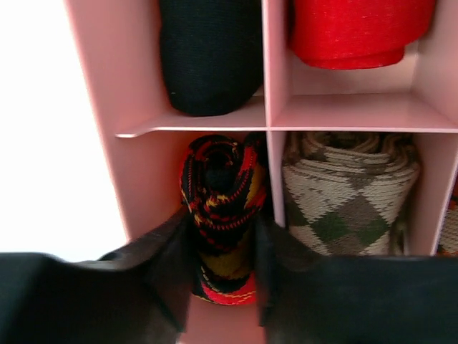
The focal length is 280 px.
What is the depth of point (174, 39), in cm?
11.5
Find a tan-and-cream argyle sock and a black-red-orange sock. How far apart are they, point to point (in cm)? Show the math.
Tan-and-cream argyle sock: pixel (347, 189), depth ≈ 11.0 cm
Black-red-orange sock: pixel (222, 175), depth ≈ 12.5 cm
Offset across the image ≈ 5.0 cm
Depth offset = 12.5 − 11.0 = 1.5 cm
Distance = √(offset across the image² + depth offset²) = √(5.0² + 1.5²) = 5.2 cm
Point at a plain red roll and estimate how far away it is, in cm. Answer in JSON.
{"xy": [358, 29], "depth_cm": 9.6}
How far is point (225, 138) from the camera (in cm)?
13.2
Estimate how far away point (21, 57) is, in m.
0.204
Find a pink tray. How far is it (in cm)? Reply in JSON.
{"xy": [96, 79], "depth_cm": 9.9}
